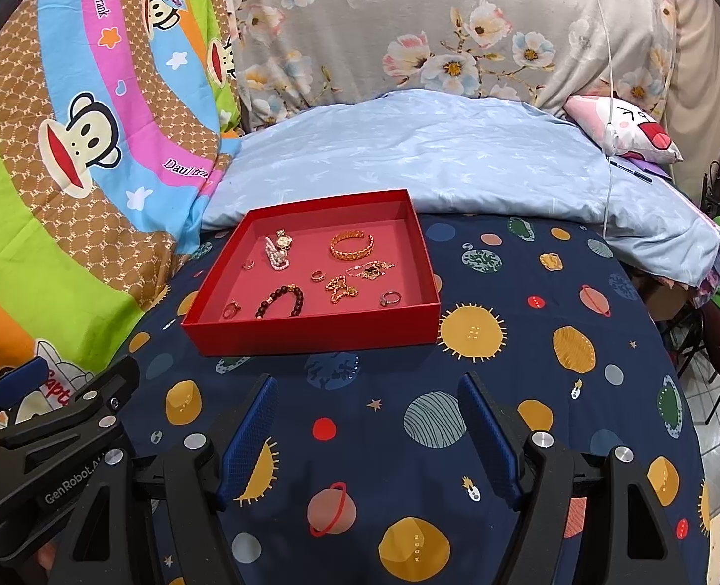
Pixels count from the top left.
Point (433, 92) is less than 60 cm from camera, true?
no

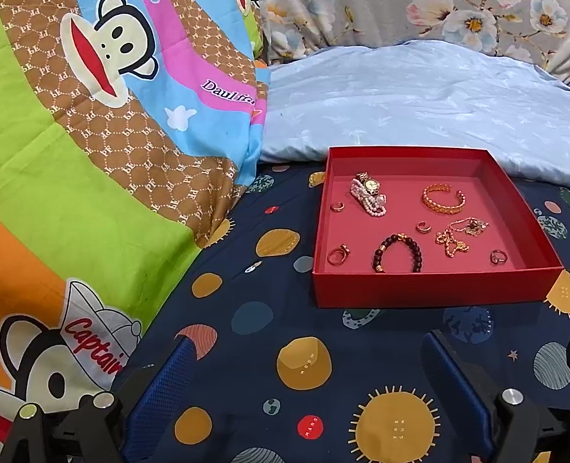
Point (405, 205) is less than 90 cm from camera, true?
yes

